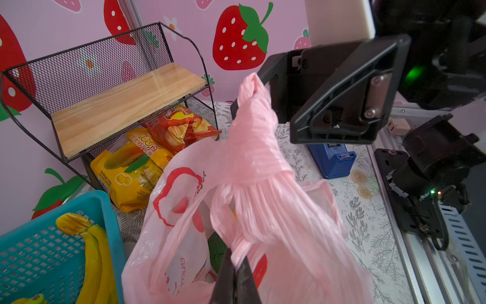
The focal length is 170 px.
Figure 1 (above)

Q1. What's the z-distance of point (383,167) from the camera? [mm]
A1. 392 mm

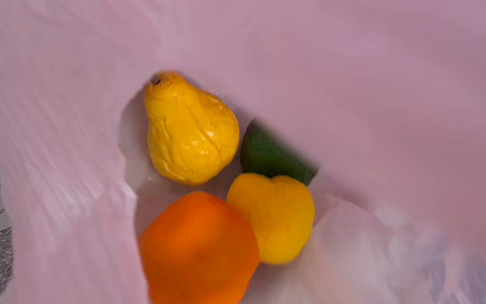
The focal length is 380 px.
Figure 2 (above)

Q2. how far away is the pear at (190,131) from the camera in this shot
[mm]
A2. 239 mm

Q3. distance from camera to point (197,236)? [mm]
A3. 217 mm

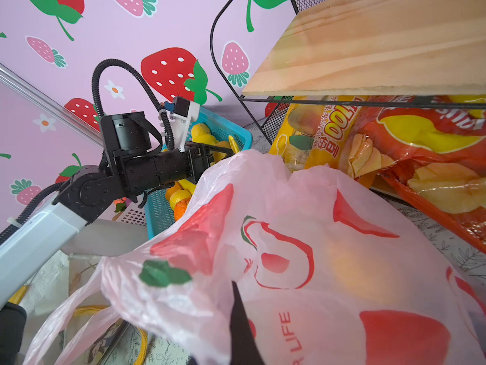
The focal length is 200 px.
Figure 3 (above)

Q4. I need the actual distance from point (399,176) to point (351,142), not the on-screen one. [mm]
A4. 49 mm

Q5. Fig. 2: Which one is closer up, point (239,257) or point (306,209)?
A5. point (239,257)

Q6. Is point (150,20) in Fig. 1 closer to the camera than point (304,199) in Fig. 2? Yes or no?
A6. no

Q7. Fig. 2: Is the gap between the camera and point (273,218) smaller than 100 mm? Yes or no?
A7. no

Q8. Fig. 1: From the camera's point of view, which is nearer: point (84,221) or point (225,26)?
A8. point (84,221)

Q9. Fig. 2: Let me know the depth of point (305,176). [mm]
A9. 270 mm

